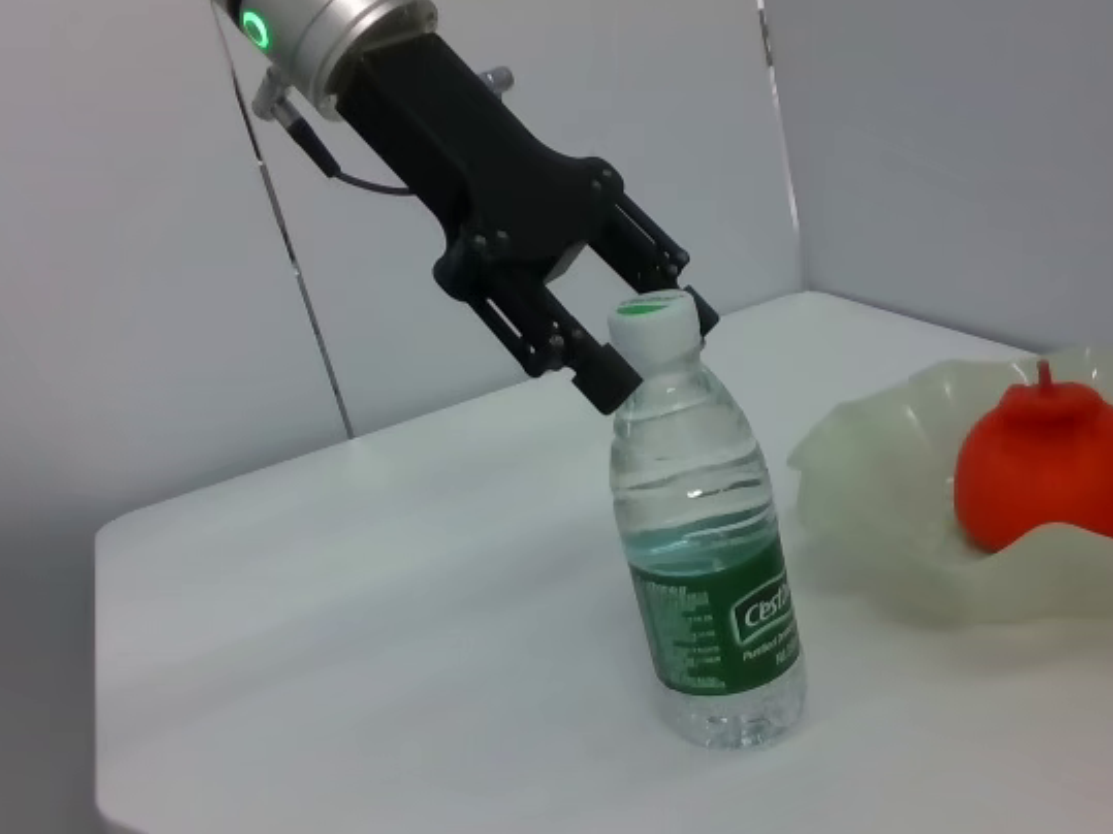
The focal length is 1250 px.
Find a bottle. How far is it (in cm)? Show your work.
Pixel: (690, 484)
Opposite edges: (653, 293), (741, 747)
Size in the image = √((741 − 653)² + (747 − 293)²) = 462 px
Physical size ≈ 18.0 cm
Distance = focal length × physical size ÷ size in the image = 1250 × 18.0 ÷ 462 = 48.7 cm
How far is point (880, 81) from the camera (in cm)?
88.1
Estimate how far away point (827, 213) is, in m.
1.004
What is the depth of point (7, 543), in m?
0.904
